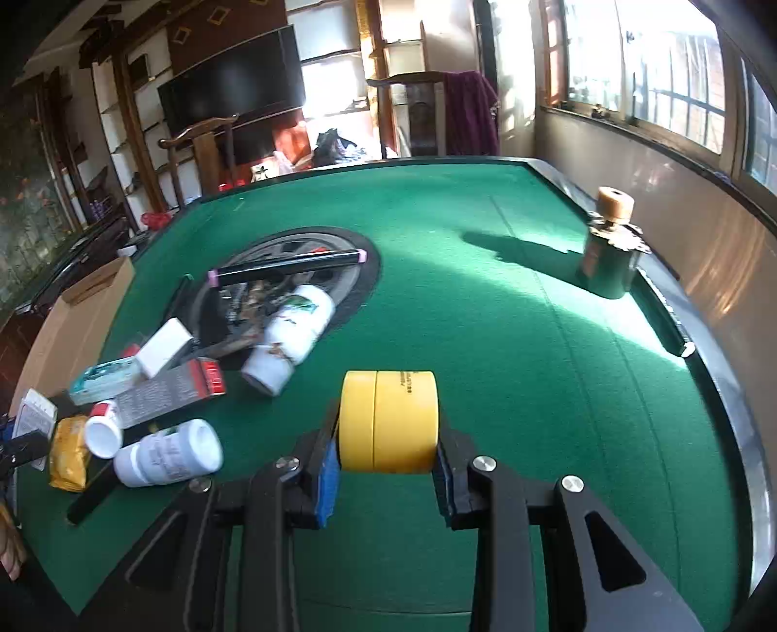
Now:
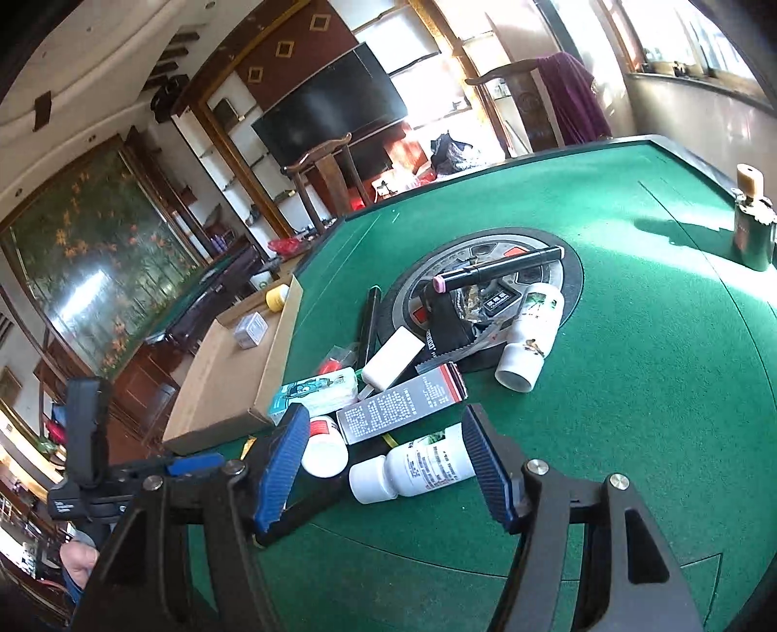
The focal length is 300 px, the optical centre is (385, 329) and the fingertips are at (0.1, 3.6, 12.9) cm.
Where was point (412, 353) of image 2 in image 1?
[178, 346]
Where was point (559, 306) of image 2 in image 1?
[323, 311]
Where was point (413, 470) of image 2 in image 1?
[154, 459]
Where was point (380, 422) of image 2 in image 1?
[144, 410]
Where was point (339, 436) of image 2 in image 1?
[115, 420]
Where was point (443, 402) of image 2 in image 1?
[191, 396]
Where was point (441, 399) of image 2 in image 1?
[190, 394]
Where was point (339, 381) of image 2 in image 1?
[126, 366]
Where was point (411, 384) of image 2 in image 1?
[168, 376]
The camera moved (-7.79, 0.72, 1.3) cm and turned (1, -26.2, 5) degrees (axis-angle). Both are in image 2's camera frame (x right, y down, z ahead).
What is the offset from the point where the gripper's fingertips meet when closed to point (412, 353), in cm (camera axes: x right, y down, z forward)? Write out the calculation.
Same point in image 1: (178, 346)
Lens distortion: too large to triangulate
Estimated depth: about 22.3 cm
Right of the camera = (x - centre x) * depth / focal length = (412 - 385) * 22.3 / 300 = 2.0 cm
Down from the camera = (y - centre y) * depth / focal length = (353 - 329) * 22.3 / 300 = 1.8 cm
Offset = (right, down, depth) - fingertips = (2.0, 1.8, 22.3) - (0.1, 3.6, 12.9) = (1.9, -1.8, 9.4) cm
Would the fingertips close on that exact spot? no
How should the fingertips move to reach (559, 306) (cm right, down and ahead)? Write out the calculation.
Same point in image 1: (323, 311)
Lens distortion: too large to triangulate
Estimated depth: about 19.5 cm
Right of the camera: about 12.9 cm
Down from the camera: about -1.8 cm
Offset = (right, down, depth) - fingertips = (12.9, -1.8, 19.5) - (0.1, 3.6, 12.9) = (12.8, -5.4, 6.6) cm
Would the fingertips close on that exact spot? no
